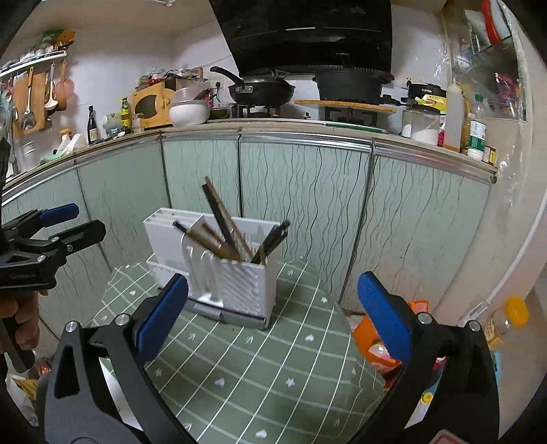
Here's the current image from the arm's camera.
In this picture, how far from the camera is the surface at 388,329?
That's 7.2 cm.
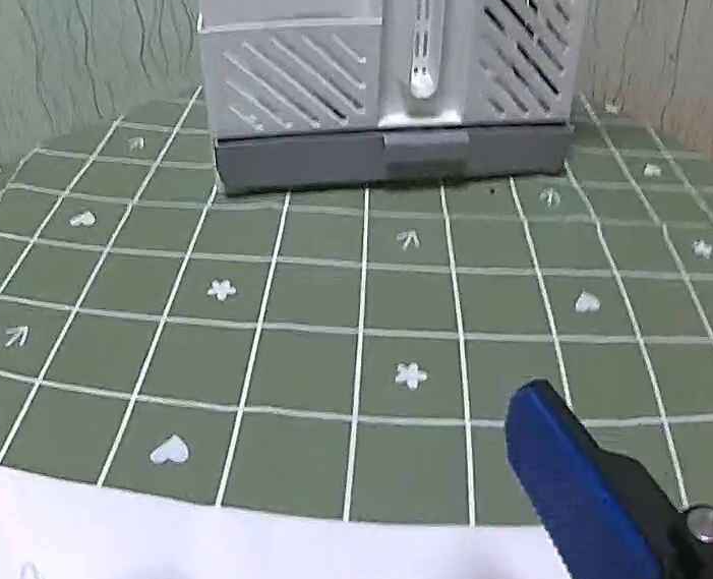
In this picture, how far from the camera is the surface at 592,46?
That's 76.0 cm.
